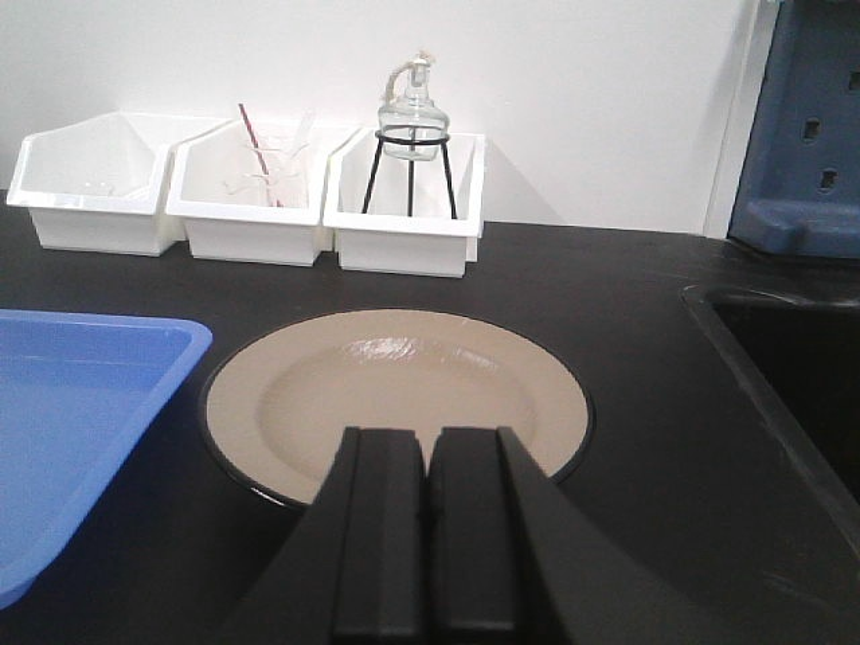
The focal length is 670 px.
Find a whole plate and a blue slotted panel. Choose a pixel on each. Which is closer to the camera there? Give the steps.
Whole plate: at (397, 390), depth ≈ 43.4 cm
Blue slotted panel: at (806, 121), depth ≈ 76.4 cm
Comparison: 43.4 < 76.4
Answer: whole plate
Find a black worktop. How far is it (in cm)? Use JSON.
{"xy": [632, 309], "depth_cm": 63.0}
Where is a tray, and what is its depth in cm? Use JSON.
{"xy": [67, 390], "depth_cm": 46.6}
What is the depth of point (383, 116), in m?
0.696
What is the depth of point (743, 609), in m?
0.319
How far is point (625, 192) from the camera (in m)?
0.842
